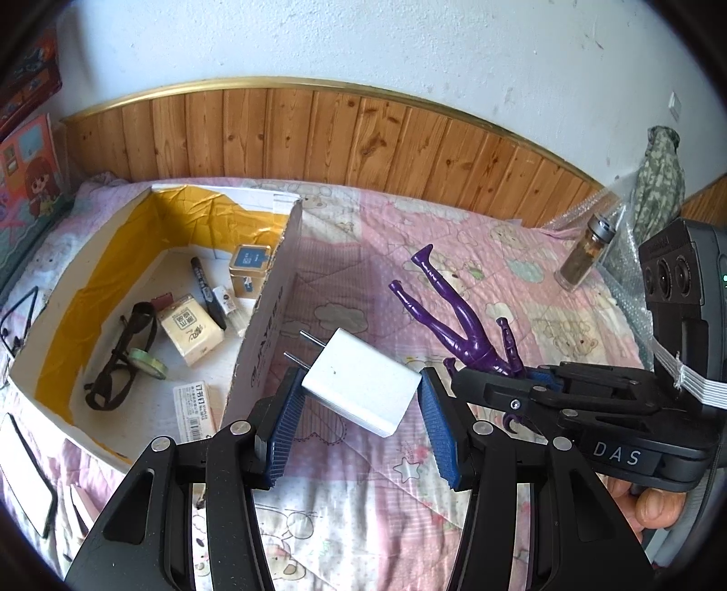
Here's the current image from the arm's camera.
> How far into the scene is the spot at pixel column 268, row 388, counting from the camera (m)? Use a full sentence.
The z-distance from the camera to the spot at pixel column 268, row 388 is 0.267 metres.
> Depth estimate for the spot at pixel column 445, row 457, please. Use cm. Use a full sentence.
Seen from the camera, the spot at pixel column 445, row 457 lies at a depth of 7.4 centimetres.
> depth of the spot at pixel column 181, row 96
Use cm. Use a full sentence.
The z-distance from the camera to the spot at pixel column 181, row 96 is 36.5 centimetres.
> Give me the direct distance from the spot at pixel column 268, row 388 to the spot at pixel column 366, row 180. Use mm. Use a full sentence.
The estimated distance from the spot at pixel column 366, row 180 to the spot at pixel column 268, row 388 is 479 millimetres.
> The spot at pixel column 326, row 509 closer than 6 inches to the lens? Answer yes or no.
no
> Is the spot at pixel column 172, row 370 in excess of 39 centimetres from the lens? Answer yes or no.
no
